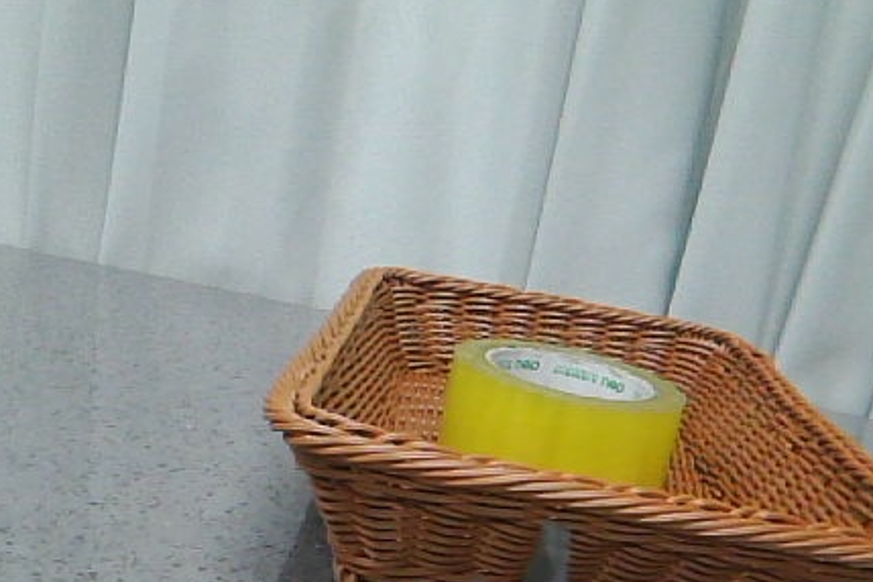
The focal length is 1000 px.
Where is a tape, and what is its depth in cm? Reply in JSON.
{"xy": [556, 408], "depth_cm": 41.8}
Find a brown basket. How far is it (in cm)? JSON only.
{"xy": [778, 528], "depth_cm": 31.9}
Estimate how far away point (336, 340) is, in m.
0.43
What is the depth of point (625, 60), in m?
0.73
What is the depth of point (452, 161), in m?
0.75
